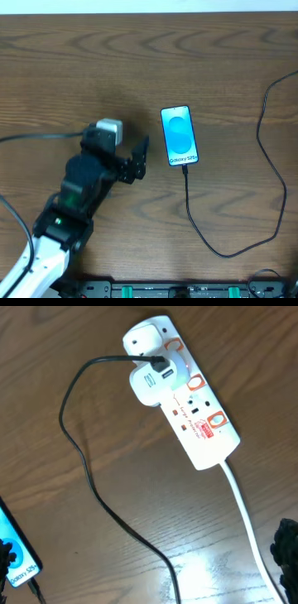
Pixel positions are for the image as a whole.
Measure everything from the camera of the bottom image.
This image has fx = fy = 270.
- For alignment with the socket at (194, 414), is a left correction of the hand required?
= no
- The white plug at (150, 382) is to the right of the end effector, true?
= yes
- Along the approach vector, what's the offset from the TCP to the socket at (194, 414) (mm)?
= 254
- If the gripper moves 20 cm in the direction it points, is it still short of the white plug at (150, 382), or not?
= yes
